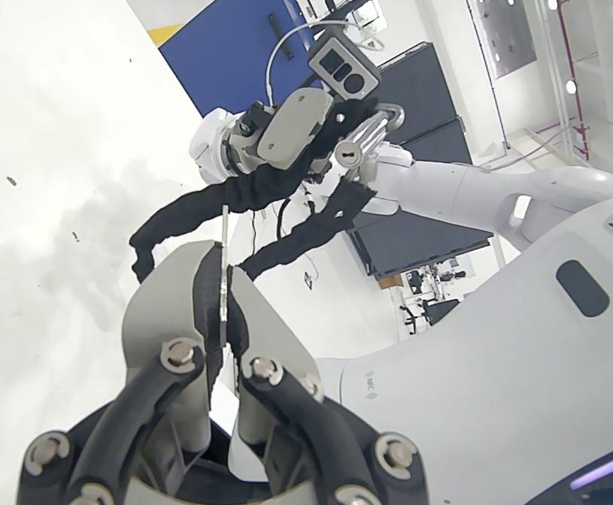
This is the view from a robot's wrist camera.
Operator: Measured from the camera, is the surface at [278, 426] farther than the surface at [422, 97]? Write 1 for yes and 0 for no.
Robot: 0
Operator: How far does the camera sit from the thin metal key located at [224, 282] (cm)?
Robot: roughly 11.7 centimeters
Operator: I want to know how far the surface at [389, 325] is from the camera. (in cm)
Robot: roughly 565.8 centimeters
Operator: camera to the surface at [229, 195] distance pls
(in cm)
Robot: roughly 28.3 centimeters
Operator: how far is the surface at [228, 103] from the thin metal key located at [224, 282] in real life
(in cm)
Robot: roughly 123.2 centimeters
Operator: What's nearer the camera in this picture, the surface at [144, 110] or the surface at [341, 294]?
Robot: the surface at [144, 110]
